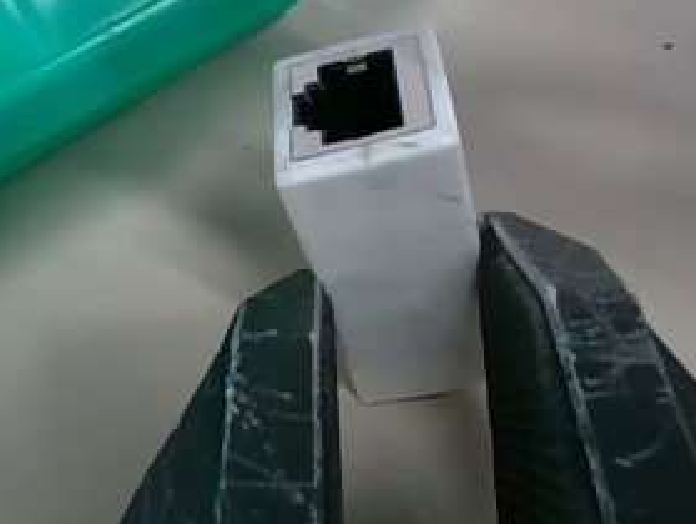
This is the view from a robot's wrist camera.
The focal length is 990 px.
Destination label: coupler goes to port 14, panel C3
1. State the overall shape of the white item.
A rectangular block
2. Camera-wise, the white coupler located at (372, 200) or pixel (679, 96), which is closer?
The white coupler located at (372, 200)
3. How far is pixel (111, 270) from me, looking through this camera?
About 5.0 in
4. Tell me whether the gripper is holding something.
Yes, it is.
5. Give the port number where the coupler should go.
Port 14
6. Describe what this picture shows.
Two dark, scuffed gripper fingers hold a white block-shaped piece with a socket in its end above a pale surface, with a shiny green object in the top left corner.
